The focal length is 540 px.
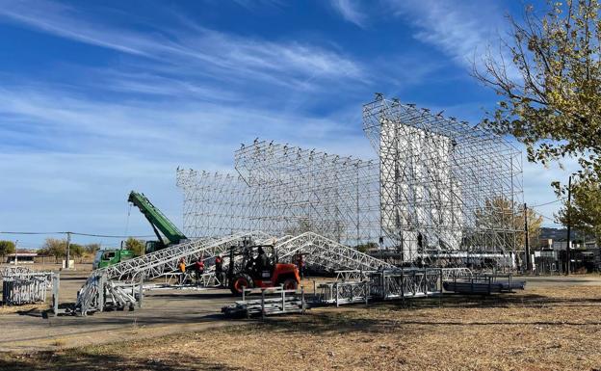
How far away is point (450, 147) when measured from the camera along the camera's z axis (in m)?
40.5

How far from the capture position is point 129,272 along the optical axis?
27.7 meters

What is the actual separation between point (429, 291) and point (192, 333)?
10.5m

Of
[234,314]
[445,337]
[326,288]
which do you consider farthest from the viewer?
[326,288]

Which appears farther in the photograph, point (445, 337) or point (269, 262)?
point (269, 262)

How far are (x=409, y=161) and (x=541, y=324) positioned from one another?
25.9 meters

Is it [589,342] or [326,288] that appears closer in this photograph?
[589,342]

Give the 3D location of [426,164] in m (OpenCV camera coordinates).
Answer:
(8.96, -1.51, 38.31)

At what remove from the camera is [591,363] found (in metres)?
7.56

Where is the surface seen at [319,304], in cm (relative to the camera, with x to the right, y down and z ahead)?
(57, 360, 1622)

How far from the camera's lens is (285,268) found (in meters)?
19.1

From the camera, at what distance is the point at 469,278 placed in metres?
21.7

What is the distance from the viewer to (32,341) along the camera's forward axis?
10.1m

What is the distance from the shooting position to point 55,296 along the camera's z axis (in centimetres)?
1396

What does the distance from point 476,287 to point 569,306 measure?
4535 mm

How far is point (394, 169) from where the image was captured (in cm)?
3712

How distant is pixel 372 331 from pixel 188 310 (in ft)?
21.7

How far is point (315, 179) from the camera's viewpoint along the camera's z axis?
146ft

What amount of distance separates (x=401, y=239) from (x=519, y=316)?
73.3 ft

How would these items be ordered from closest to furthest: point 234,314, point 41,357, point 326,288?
point 41,357, point 234,314, point 326,288

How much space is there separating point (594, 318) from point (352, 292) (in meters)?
6.68

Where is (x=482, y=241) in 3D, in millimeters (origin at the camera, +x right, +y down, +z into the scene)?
(13386, 4119, 39625)

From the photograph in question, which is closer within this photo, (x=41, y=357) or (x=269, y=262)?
(x=41, y=357)
